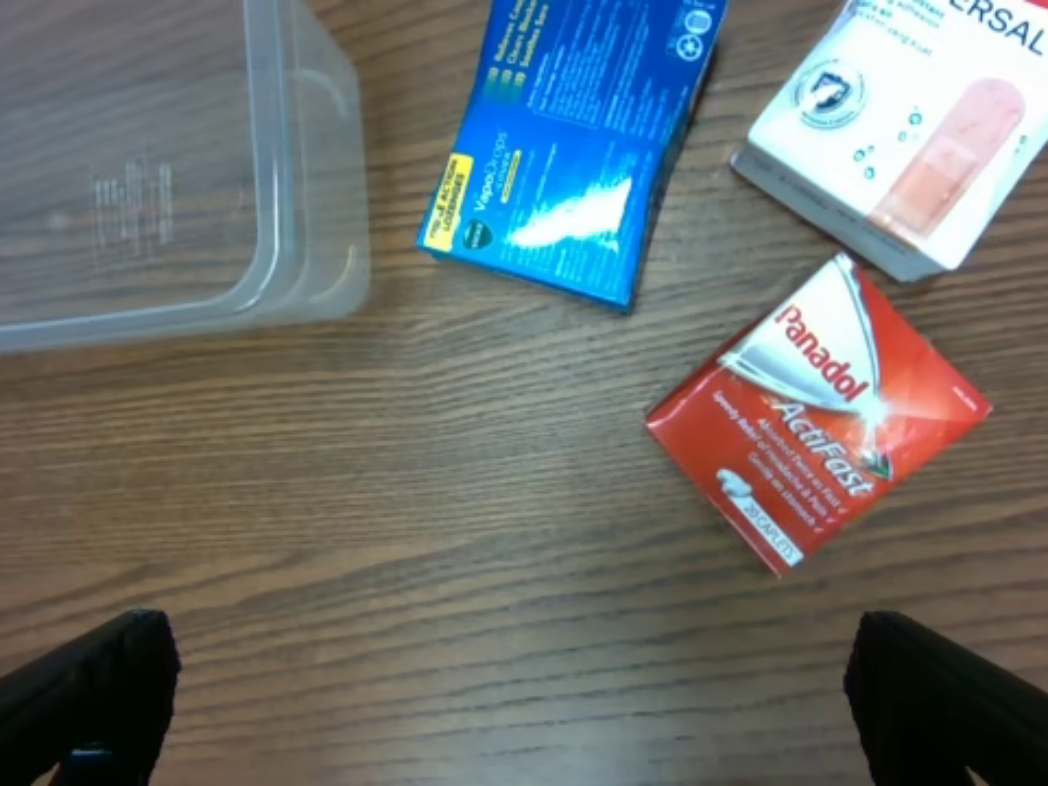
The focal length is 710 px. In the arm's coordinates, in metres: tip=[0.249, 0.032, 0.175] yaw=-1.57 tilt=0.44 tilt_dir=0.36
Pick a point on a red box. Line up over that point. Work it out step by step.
Red box: at (826, 402)
Where the gripper would land: (584, 471)
Error right in the image ≈ 0.081 m
Error up in the image ≈ 0.029 m
Image right, in the arm's axes = (cos(yaw), sin(yaw)) = (cos(-1.57), sin(-1.57)) = (0.001, -1.000)
Image up, in the arm's axes = (-sin(yaw), cos(yaw)) = (1.000, 0.001)
Move = error right × image right + error up × image up = 0.081 × (0.001, -1.000) + 0.029 × (1.000, 0.001) = (0.029, -0.081) m
Goal = tip + move = (0.249, 0.032) + (0.029, -0.081) = (0.278, -0.049) m
Distance to move = √(0.029² + (-0.081)²) = 0.086 m
Already lined up (within 0.02 m)? 0.086 ≥ 0.02, so no
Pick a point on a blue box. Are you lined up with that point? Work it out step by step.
Blue box: at (592, 64)
Where the gripper would land: (584, 471)
Error right in the image ≈ 0.004 m
Error up in the image ≈ 0.146 m
Image right, in the arm's axes = (cos(yaw), sin(yaw)) = (cos(-1.57), sin(-1.57)) = (0.001, -1.000)
Image up, in the arm's axes = (-sin(yaw), cos(yaw)) = (1.000, 0.001)
Move = error right × image right + error up × image up = 0.004 × (0.001, -1.000) + 0.146 × (1.000, 0.001) = (0.146, -0.004) m
Goal = tip + move = (0.249, 0.032) + (0.146, -0.004) = (0.395, 0.028) m
Distance to move = √(0.146² + (-0.004)²) = 0.146 m
Lined up (within 0.02 m)? 0.146 ≥ 0.02, so no
